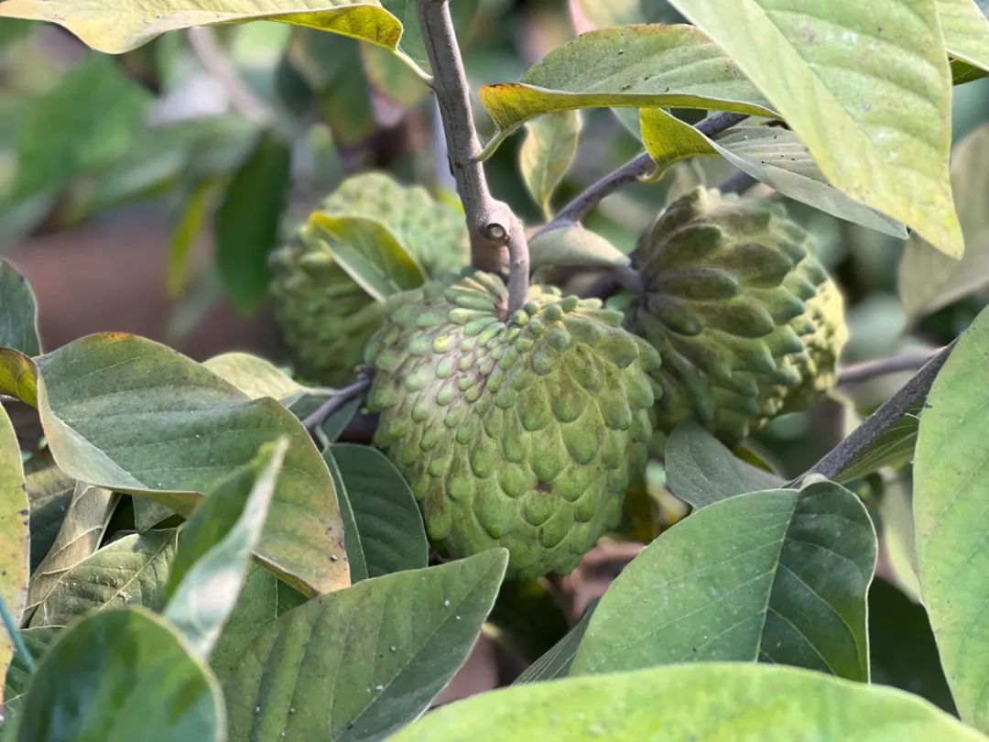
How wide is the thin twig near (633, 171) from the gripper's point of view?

0.6 centimeters

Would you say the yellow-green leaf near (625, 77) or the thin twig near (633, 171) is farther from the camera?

the thin twig

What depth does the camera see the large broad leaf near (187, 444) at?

38.6 centimeters

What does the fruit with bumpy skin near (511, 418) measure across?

8.9 centimeters

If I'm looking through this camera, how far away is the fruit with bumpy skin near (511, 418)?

44.0 centimeters

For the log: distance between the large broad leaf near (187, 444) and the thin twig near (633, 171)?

16.3 centimeters

